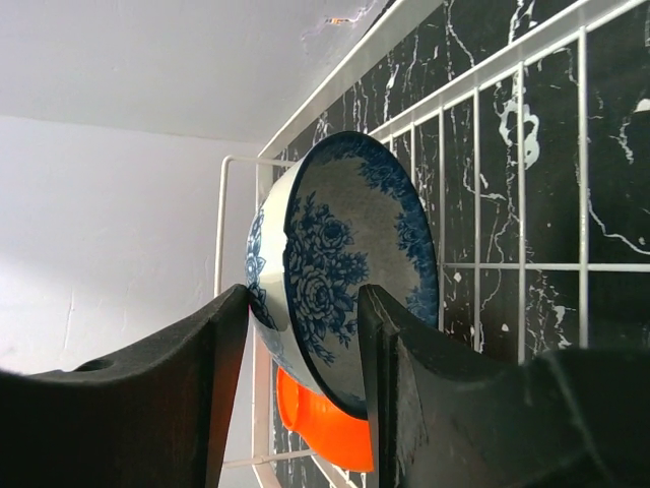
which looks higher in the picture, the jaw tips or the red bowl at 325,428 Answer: the jaw tips
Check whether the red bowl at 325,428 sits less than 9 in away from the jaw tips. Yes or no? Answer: yes
